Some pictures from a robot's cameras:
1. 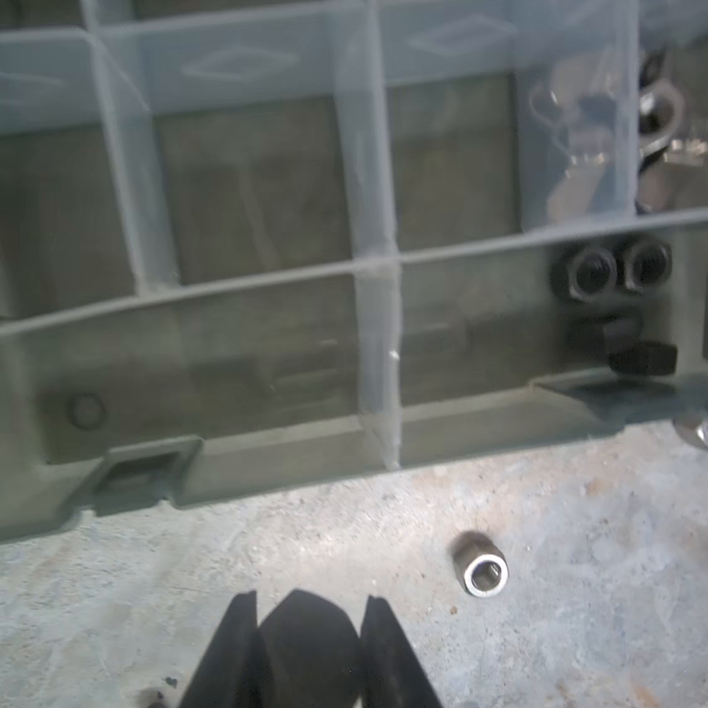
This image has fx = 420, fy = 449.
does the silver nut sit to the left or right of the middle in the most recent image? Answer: Right
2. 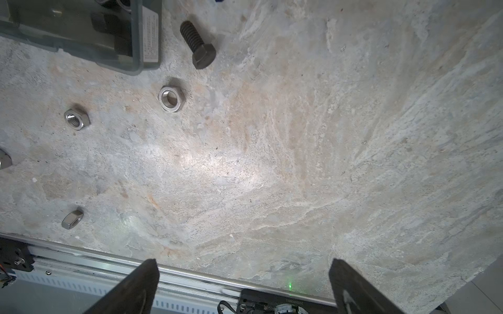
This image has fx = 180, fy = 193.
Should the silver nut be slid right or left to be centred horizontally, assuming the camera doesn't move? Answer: Right
